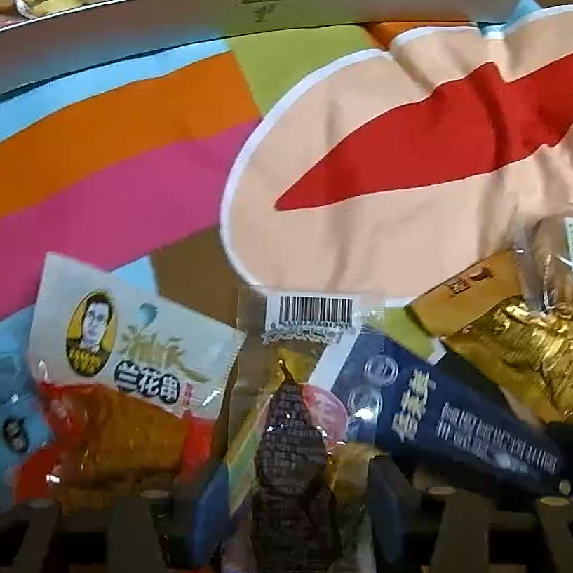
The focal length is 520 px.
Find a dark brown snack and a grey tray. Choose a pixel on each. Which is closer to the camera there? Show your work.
Dark brown snack: at (293, 468), depth: about 15.8 cm
Grey tray: at (224, 11), depth: about 18.8 cm
Depths: 15.8 < 18.8
Answer: dark brown snack
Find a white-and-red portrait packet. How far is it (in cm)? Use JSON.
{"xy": [126, 379], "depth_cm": 15.6}
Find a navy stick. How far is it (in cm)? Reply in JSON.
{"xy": [447, 427], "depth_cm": 17.4}
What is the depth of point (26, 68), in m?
0.17
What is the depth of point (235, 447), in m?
0.16
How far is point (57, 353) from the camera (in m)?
0.15
